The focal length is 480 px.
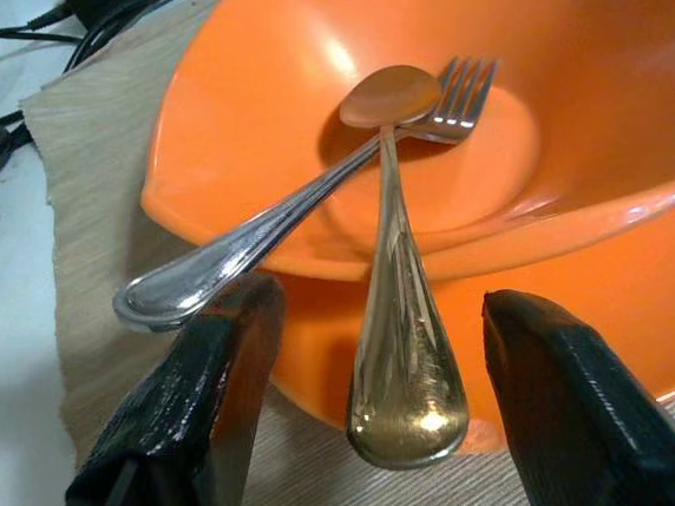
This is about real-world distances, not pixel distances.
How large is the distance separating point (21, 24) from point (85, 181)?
0.698ft

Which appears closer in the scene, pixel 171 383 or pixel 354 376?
pixel 171 383

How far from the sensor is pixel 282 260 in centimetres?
13.0

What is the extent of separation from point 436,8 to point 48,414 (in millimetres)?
233

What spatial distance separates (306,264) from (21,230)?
8.38 inches

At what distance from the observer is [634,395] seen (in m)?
0.063

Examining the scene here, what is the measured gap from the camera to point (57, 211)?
0.263 metres

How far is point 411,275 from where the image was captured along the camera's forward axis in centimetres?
10.7

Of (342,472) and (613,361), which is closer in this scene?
(613,361)

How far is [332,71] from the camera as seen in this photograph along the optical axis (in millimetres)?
212

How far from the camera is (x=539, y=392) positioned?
7.5 cm

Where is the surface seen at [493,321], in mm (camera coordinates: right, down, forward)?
(30, 13, 90)

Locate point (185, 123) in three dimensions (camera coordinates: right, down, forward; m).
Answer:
(-0.055, -0.047, 0.174)

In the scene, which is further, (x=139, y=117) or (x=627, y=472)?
(x=139, y=117)

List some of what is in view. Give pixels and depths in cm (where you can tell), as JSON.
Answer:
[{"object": "fork", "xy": [297, 205], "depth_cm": 14.4}, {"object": "spoon", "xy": [392, 248]}]

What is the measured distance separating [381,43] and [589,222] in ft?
0.482

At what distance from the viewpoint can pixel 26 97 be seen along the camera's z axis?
1.149 feet

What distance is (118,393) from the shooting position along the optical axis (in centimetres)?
18.2
